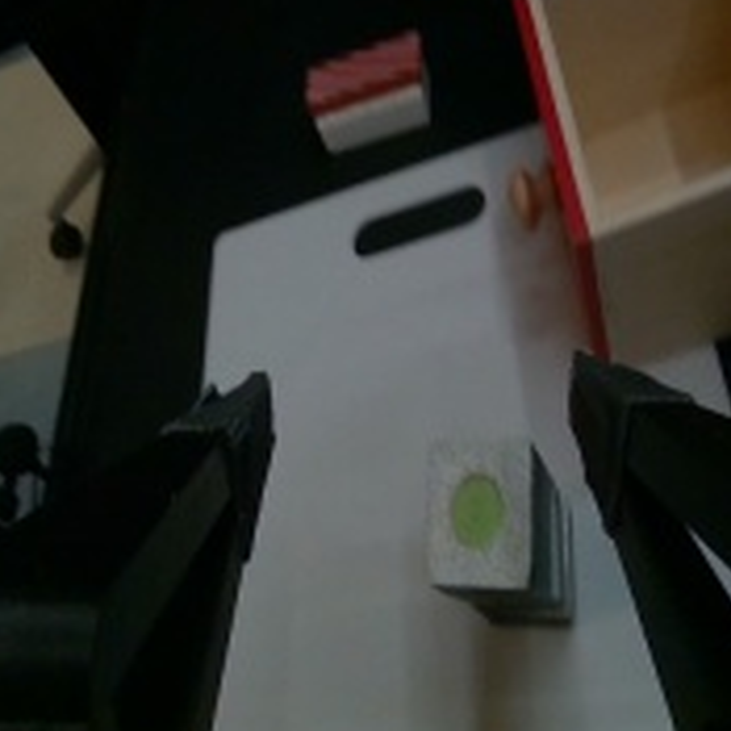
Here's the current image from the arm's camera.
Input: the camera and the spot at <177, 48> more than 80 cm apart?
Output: no
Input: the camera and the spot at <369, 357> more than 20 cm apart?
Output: yes
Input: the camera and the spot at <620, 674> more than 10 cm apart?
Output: yes
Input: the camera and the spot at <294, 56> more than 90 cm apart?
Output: no
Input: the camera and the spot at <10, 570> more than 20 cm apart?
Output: no
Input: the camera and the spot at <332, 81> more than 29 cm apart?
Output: yes
